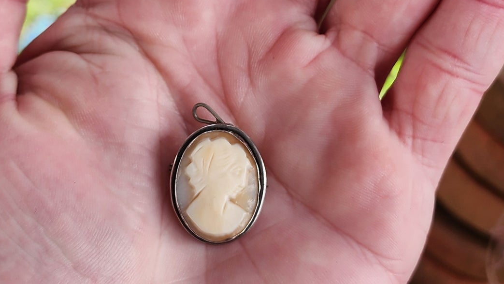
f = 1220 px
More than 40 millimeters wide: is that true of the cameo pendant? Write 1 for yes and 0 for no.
0
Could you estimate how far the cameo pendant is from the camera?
239 millimeters
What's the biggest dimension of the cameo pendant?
27 millimeters
